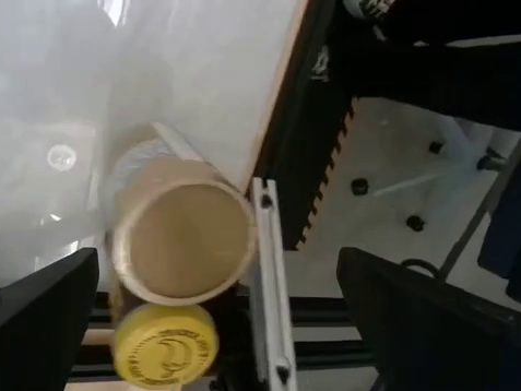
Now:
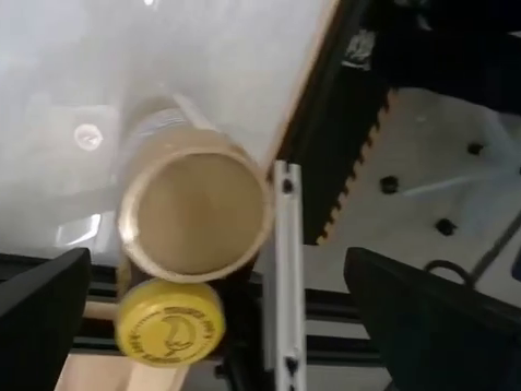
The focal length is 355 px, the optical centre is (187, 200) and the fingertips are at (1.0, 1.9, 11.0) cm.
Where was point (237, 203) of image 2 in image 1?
[223, 227]
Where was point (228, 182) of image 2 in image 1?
[214, 209]
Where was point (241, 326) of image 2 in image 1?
[233, 339]
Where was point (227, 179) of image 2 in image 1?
[213, 206]
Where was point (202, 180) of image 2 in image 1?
[190, 209]
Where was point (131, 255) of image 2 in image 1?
[124, 282]
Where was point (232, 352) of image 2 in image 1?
[225, 366]
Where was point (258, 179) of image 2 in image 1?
[241, 204]
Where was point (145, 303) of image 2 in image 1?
[141, 328]
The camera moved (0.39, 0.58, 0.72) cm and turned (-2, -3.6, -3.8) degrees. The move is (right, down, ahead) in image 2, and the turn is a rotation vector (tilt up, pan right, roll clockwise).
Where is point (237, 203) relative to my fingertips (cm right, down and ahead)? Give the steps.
Same point in image 1: (223, 227)
Lens distortion: small
Without the rotation = (223, 227) rotated by (2, 3.6, 3.8) degrees = (244, 218)
Parallax in y = 218 - 203 = 15 px
Pixels from centre = 218 - 200 = 18 px
Depth = (focal length × move down - pixels from centre × move ahead) / parallax = (355 × 0.58 - 18 × 0.72) / 15 = (205.9 - 12.96) / 15 = 192.94 / 15 = 12.9 cm
Right of the camera = (x - centre x) × depth / focal length = (237 - 187) × 12.9 / 355 = 1.8 cm
Down from the camera = (y - centre y) × depth / focal length = (203 - 200) × 12.9 / 355 = 0.1 cm
From the fingertips = (right, down, depth) - fingertips = (1.8, 0.1, 12.9) - (1.0, 1.9, 11.0) = (0.8, -1.8, 1.9) cm
Between the fingers? no
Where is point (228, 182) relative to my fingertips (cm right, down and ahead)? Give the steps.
Same point in image 1: (214, 209)
Lens distortion: small
Without the rotation = (214, 209) rotated by (2, 3.6, 3.8) degrees = (236, 199)
Parallax in y = 199 - 182 = 17 px
Pixels from centre = 199 - 200 = -1 px
Depth = (focal length × move down - pixels from centre × move ahead) / parallax = (355 × 0.58 - (-1) × 0.72) / 17 = (205.9 - (-0.72)) / 17 = 206.62 / 17 = 12.2 cm
Right of the camera = (x - centre x) × depth / focal length = (228 - 187) × 12.2 / 355 = 1.4 cm
Down from the camera = (y - centre y) × depth / focal length = (182 - 200) × 12.2 / 355 = -0.6 cm
From the fingertips = (right, down, depth) - fingertips = (1.4, -0.6, 12.2) - (1.0, 1.9, 11.0) = (0.4, -2.5, 1.2) cm
Between the fingers? no
